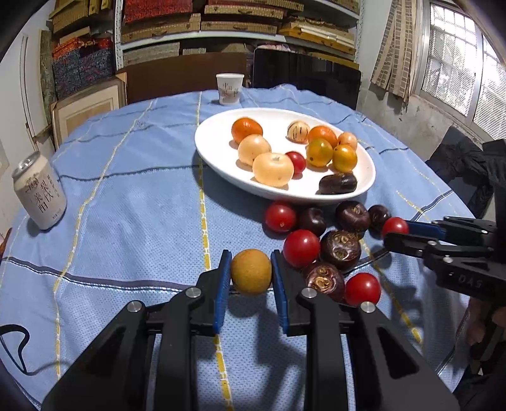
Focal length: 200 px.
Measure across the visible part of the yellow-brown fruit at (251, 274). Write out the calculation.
Real size ≈ 2.7 cm
Opposite edges: (251, 248), (251, 294)
Size in pixels = 294 − 248 = 46 px
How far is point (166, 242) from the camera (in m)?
0.162
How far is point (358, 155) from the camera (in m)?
0.266
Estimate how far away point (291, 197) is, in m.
0.166
